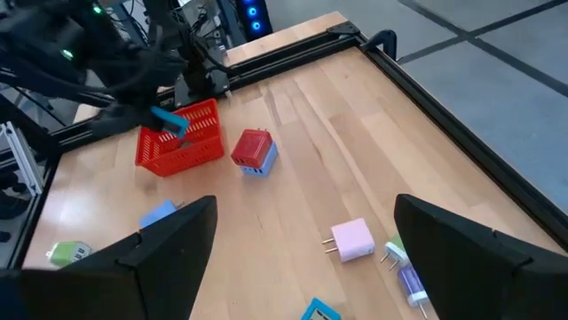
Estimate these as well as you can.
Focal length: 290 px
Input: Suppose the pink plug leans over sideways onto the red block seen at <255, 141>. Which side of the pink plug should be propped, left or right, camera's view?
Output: Left.
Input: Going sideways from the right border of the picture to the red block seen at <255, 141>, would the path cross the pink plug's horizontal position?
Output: Yes.
